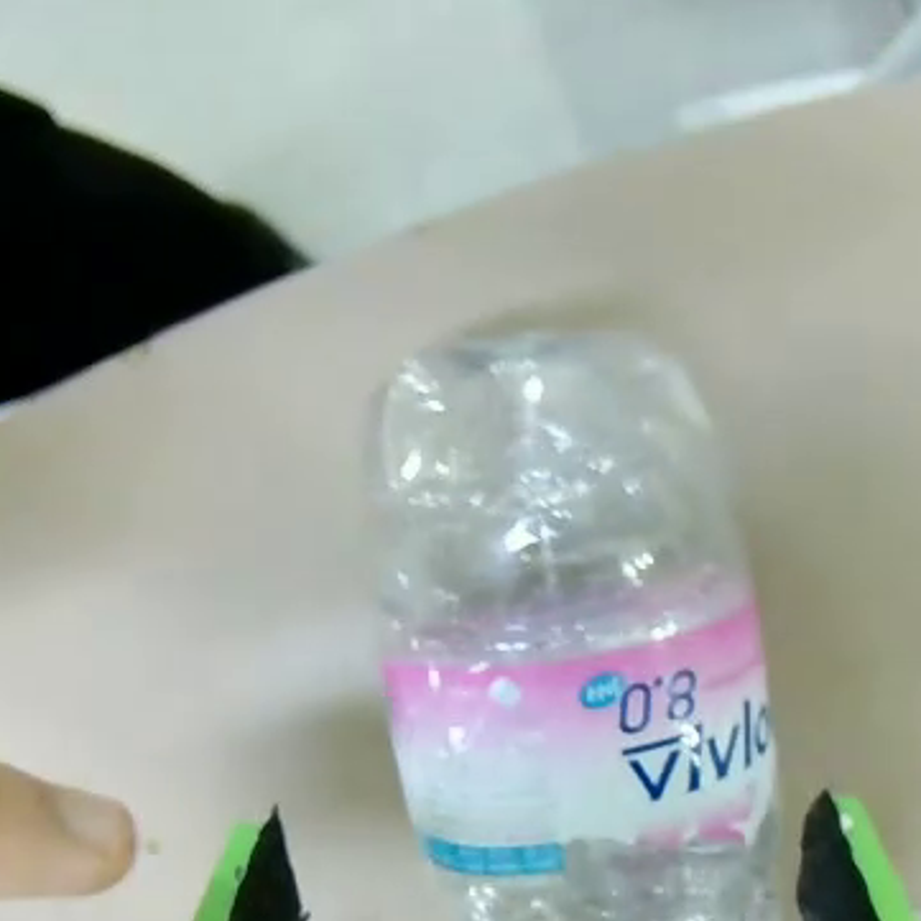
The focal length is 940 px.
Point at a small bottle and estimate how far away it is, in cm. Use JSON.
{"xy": [580, 771], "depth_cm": 11.9}
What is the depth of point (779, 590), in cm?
15.7
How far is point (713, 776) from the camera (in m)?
0.12
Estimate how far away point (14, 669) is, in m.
0.18
